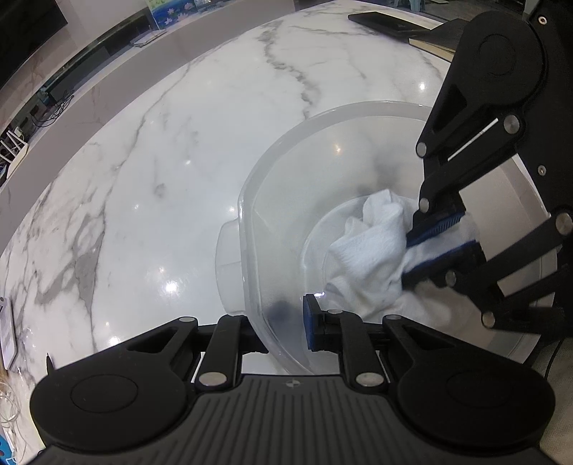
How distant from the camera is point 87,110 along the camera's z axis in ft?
2.514

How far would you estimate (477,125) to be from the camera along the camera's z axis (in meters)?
0.076

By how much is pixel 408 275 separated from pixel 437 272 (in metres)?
0.017

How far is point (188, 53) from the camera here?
35.94 inches

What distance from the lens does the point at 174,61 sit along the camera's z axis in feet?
2.951

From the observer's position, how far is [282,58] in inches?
11.33

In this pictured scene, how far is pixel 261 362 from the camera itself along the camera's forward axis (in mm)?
139

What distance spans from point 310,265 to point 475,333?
110 mm

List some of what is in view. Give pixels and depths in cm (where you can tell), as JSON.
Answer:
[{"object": "white marble counter", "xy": [160, 179], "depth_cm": 22.1}, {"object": "crumpled white cloth", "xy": [373, 243], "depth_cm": 11.5}, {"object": "translucent plastic bowl", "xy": [304, 186]}]

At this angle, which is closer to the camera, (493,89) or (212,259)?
(493,89)

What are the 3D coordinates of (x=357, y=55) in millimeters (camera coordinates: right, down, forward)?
(82, -229, 268)

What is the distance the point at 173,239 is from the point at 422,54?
1.195 feet

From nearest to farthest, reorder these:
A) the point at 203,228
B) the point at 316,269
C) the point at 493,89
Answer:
the point at 493,89, the point at 316,269, the point at 203,228

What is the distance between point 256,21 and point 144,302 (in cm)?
138.4

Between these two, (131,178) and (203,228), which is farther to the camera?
(131,178)

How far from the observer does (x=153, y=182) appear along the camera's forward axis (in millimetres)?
222

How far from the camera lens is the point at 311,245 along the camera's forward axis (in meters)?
0.162

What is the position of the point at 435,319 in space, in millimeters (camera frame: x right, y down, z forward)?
(81, 46, 129)
